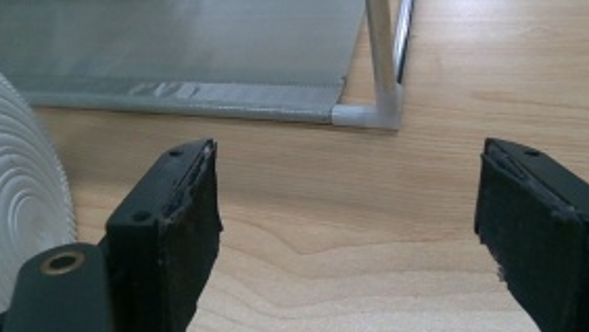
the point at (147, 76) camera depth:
307 millimetres
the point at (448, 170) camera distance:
217 millimetres
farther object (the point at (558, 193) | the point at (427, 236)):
the point at (427, 236)
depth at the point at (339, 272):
194 millimetres
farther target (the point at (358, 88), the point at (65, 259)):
the point at (358, 88)
